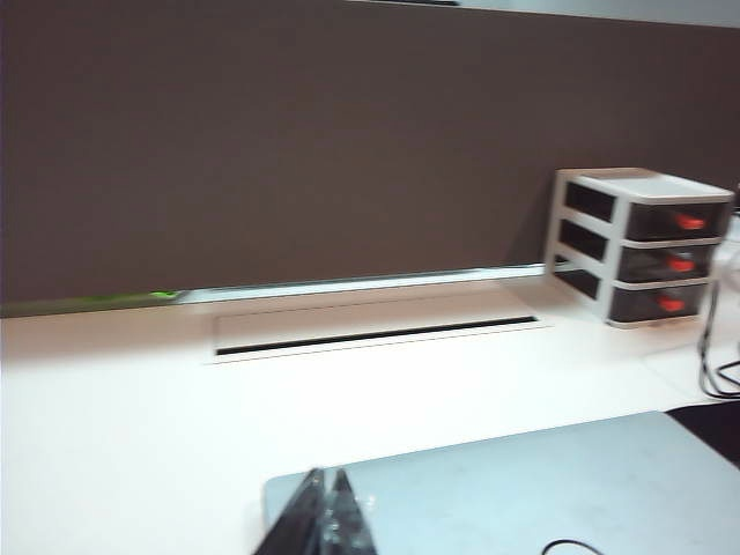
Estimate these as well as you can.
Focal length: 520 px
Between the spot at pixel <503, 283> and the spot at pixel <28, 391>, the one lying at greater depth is the spot at pixel <503, 283>.
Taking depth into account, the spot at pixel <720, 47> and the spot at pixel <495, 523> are 0.689 m apart.
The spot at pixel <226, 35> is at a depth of 0.529 m.
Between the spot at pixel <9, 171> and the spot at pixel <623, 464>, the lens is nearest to the spot at pixel <623, 464>.
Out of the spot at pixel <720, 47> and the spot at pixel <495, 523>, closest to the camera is the spot at pixel <495, 523>.
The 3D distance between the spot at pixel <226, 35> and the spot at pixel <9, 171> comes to 0.257 m.
